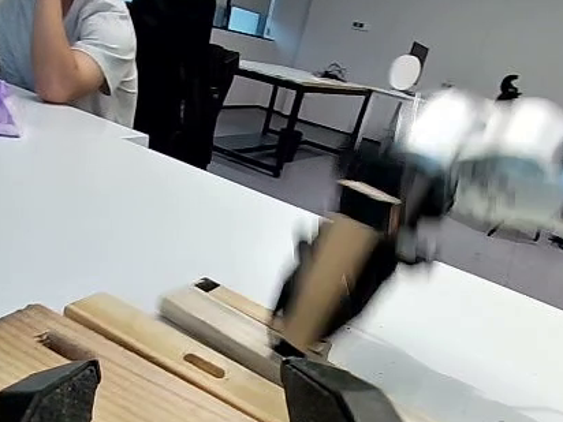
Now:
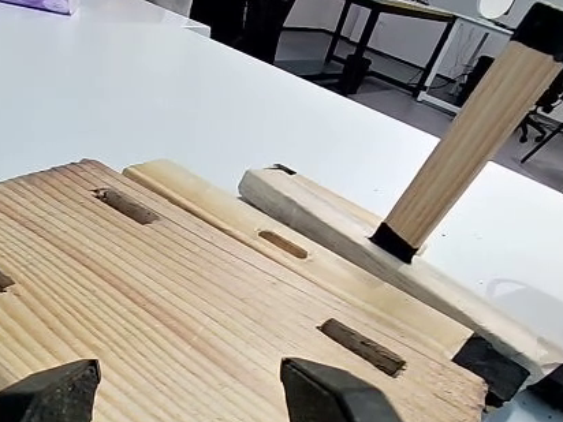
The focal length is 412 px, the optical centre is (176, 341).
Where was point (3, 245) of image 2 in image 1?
out of view
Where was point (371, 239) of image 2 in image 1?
[276, 349]
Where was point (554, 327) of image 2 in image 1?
[444, 406]
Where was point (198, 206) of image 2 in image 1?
[131, 335]
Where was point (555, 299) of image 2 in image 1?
[446, 378]
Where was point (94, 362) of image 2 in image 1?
on the gripper
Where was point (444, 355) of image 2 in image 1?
out of view
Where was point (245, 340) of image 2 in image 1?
out of view
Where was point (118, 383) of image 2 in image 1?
out of view
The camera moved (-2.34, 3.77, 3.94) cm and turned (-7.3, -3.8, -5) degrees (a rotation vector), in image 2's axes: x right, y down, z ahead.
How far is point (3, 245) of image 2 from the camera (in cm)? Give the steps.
Match in image 1: out of view, so can't triangulate
Depth ≈ 17.6 cm
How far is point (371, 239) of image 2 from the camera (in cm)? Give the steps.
Match in image 1: (276, 349)
Lens distortion: small
Without the rotation = (276, 349) rotated by (7.3, 3.8, 5) degrees = (307, 306)
Parallax in y = 306 - 239 = 67 px
Pixels from centre = 306 - 341 = -35 px
Depth = (focal length × move down - pixels from centre × move ahead) / parallax = (412 × 3.77 - (-35) × 3.94) / 67 = (1553.24 - (-137.9)) / 67 = 1691.14 / 67 = 25.2 cm
